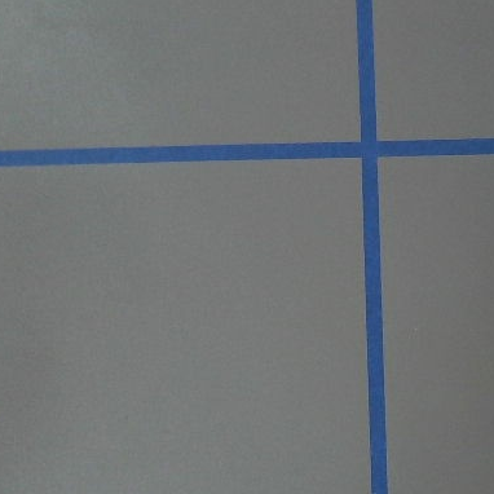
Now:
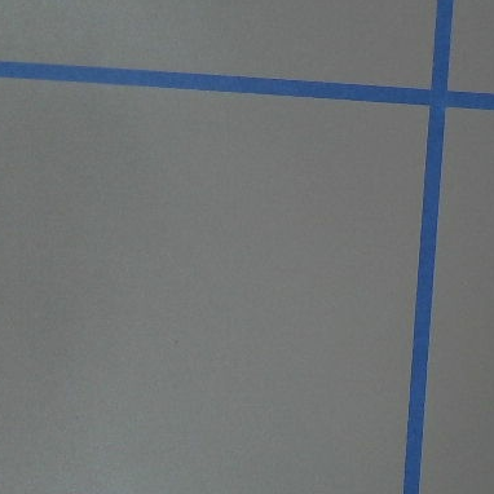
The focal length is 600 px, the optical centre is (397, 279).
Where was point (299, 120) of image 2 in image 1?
[232, 184]
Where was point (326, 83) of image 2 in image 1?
[256, 145]
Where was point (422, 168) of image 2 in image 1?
[360, 220]
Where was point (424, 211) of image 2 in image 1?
[366, 262]
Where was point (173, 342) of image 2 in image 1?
[122, 421]
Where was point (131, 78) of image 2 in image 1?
[59, 158]
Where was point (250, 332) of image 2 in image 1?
[200, 403]
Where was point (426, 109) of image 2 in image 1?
[357, 160]
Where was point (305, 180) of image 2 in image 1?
[244, 243]
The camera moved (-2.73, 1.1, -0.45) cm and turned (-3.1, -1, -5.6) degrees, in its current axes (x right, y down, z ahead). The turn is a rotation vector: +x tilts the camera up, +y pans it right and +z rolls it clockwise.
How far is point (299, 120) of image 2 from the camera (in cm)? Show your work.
Match in image 1: (232, 184)
Lens distortion: small
Without the rotation = (232, 184) rotated by (3.1, 1, 5.6) degrees = (253, 136)
Disparity in x = 253 − 299 = -46 px
Pixels from centre = 253 − 397 = -144 px
Depth = (focal length × move right − pixels from centre × move ahead) / disparity = (600 × (-2.73) − (-144) × (-0.45)) / (-46) = (-1638 − 64.8) / (-46) = -1702.8 / (-46) = 37.0 cm
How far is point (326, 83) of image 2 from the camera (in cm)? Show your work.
Match in image 1: (256, 145)
Lens distortion: small
Without the rotation = (256, 145) rotated by (3.1, 1, 5.6) degrees = (281, 98)
Disparity in x = 281 − 326 = -45 px
Pixels from centre = 281 − 397 = -116 px
Depth = (focal length × move right − pixels from centre × move ahead) / disparity = (600 × (-2.73) − (-116) × (-0.45)) / (-45) = (-1638 − 52.2) / (-45) = -1690.2 / (-45) = 37.6 cm
